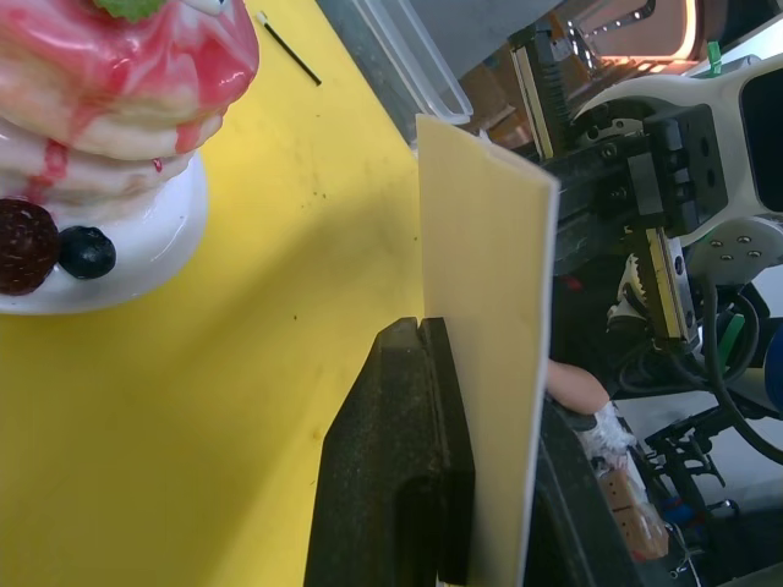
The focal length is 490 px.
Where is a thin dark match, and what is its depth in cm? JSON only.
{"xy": [262, 17], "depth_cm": 30.6}
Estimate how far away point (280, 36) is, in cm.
31.8
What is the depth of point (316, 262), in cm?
22.7
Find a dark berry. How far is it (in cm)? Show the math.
Position in the image: (88, 256)
Edges: (86, 279), (89, 228)
Apparent span = sqrt((89 - 86)**2 + (279 - 228)**2) = 51 px
Actual span ~ 1.2 cm
Distance from the camera = focal length * actual span / apparent span = 490 * 1.2 / 51 = 11.5 cm
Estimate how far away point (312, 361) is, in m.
0.19
